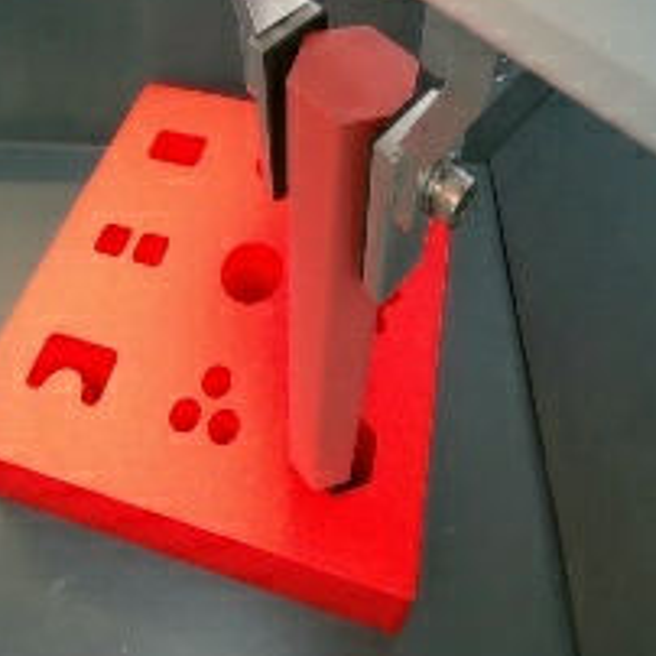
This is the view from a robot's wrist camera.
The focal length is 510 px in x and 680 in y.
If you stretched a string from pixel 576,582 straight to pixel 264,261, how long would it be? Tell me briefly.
About 21.2cm, straight-line.
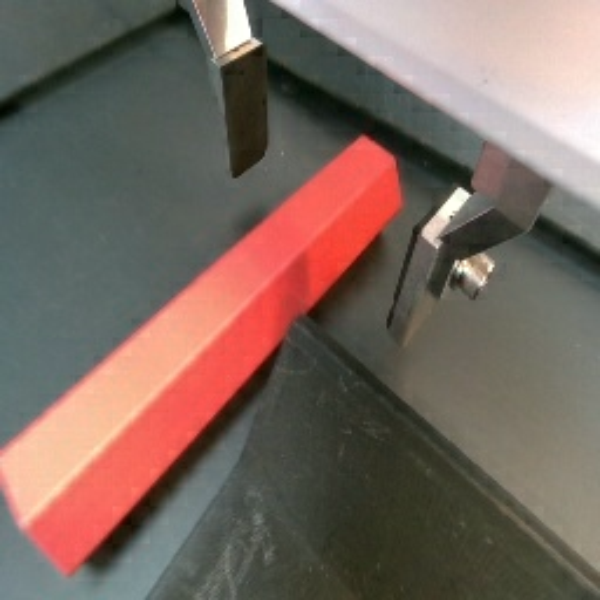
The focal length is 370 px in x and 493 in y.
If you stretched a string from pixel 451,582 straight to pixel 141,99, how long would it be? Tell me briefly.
About 23.1cm, straight-line.
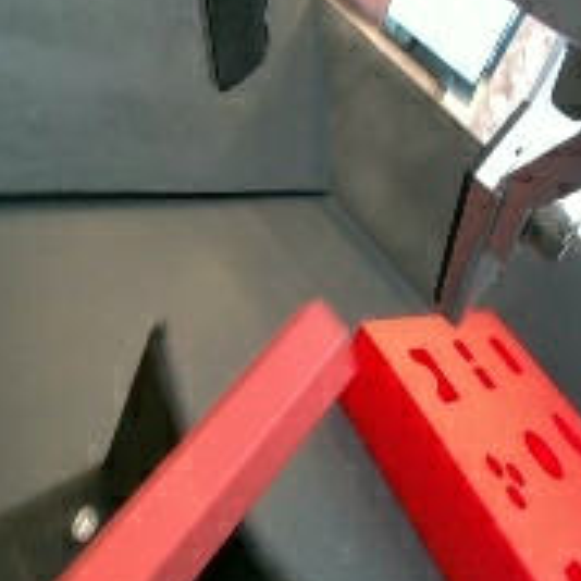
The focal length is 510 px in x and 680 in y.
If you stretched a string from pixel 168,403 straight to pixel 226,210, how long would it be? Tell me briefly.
About 28.4cm, straight-line.
